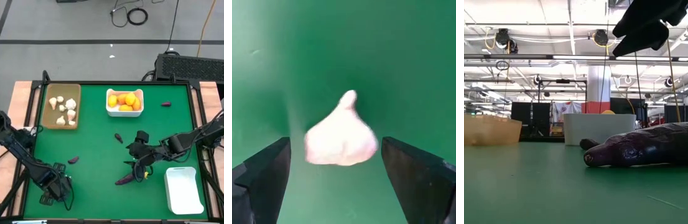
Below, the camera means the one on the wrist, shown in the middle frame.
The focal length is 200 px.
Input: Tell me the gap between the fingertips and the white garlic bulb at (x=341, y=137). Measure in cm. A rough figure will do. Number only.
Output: 1
